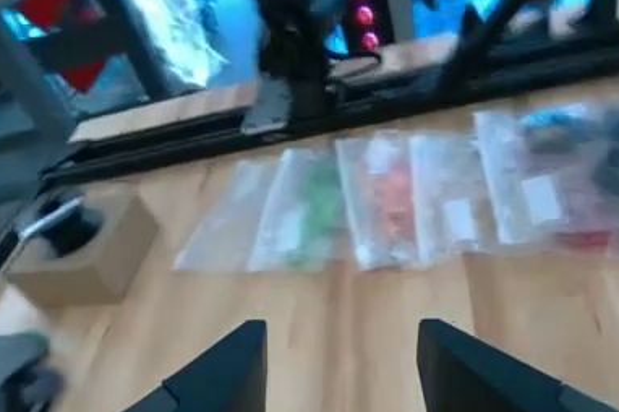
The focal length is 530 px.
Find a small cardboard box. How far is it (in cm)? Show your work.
Position in the image: (81, 278)
Endpoints: (36, 302), (147, 210)
Apparent size = √((147 - 36)² + (302 - 210)²) = 144 px
Actual size ≈ 13.7 cm
Distance from the camera = focal length × actual size / apparent size = 530 × 13.7 / 144 = 50.4 cm
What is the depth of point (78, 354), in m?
0.46
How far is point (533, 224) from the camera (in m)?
0.39
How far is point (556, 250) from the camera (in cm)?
38.0
